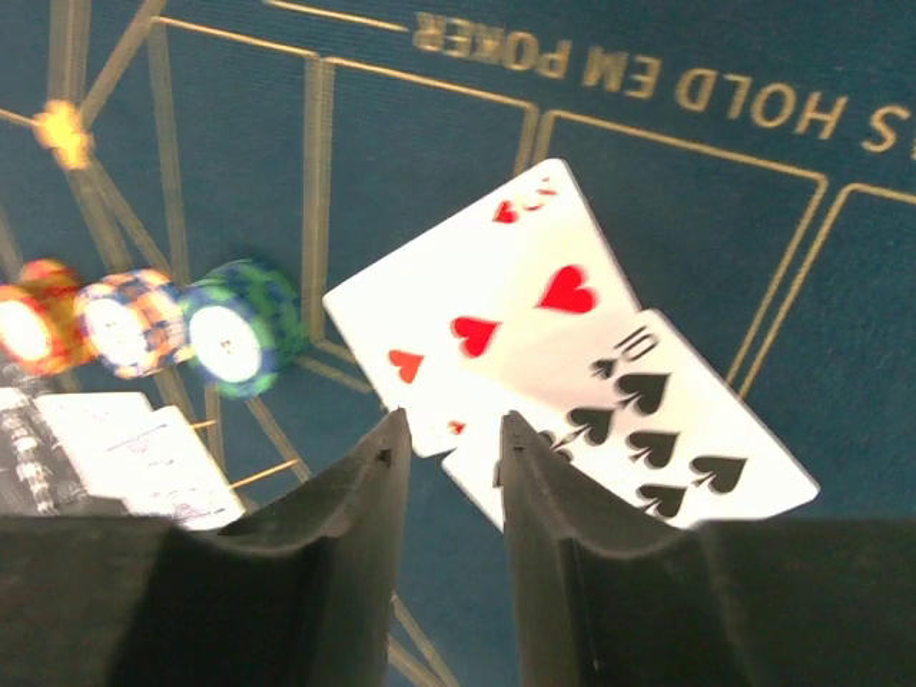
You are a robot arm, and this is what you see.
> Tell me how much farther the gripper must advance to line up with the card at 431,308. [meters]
0.035 m in the pointing direction.
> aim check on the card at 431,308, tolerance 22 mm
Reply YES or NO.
YES
